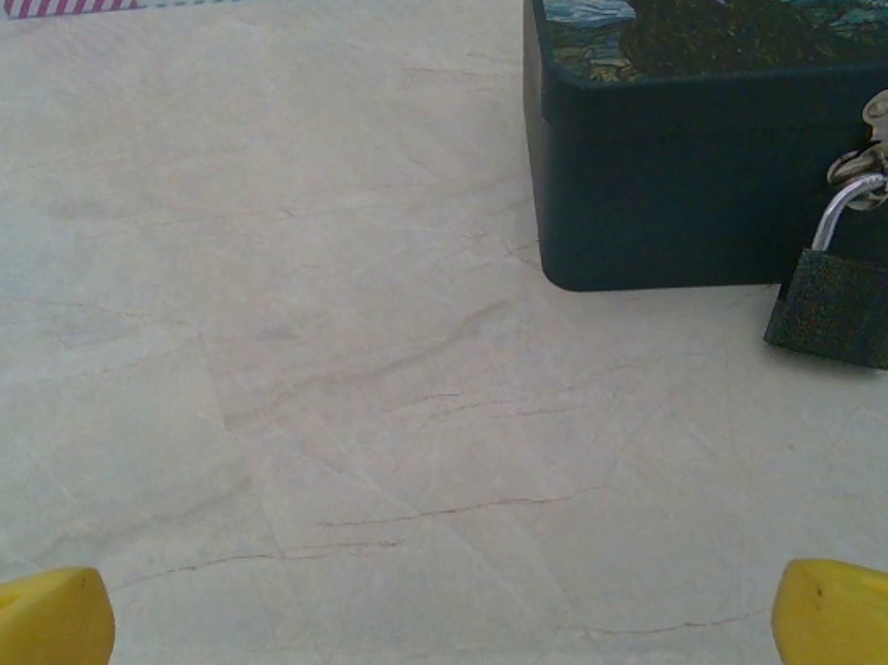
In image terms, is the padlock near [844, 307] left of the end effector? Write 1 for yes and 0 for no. 0
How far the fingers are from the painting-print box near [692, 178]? 13.5 cm
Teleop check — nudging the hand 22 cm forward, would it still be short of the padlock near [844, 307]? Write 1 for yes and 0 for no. 0
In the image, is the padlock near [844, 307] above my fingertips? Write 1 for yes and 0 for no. 1
